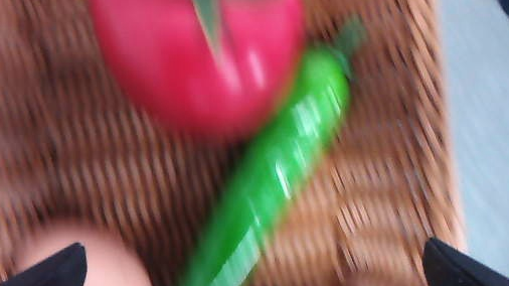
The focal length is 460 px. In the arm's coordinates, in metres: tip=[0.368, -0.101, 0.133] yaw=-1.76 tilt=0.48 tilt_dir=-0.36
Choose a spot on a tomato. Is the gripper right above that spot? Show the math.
Tomato: at (196, 13)
Going straight down, the gripper lands at: (244, 233)
Error right in the picture ≈ -0.019 m
Error up in the picture ≈ 0.072 m
Picture right, in the arm's axes = (cos(yaw), sin(yaw)) = (cos(-1.76), sin(-1.76)) = (-0.188, -0.982)
Picture up, in the arm's axes = (-sin(yaw), cos(yaw)) = (0.982, -0.188)
Move = error right * picture right + error up * picture up = -0.019 * (-0.188, -0.982) + 0.072 * (0.982, -0.188) = (0.074, 0.005) m
Goal = tip + move = (0.368, -0.101) + (0.074, 0.005) = (0.442, -0.096) m
Length of the move = sqrt(0.074^2 + 0.005^2) = 0.074 m
Lined up (within 0.02 m)? 0.074 >= 0.02, so no
